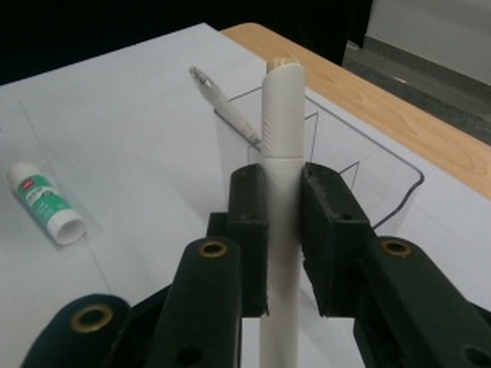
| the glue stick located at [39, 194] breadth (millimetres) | 26 |
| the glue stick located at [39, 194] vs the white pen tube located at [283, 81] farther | glue stick |
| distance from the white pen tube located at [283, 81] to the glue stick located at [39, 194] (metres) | 0.274 |
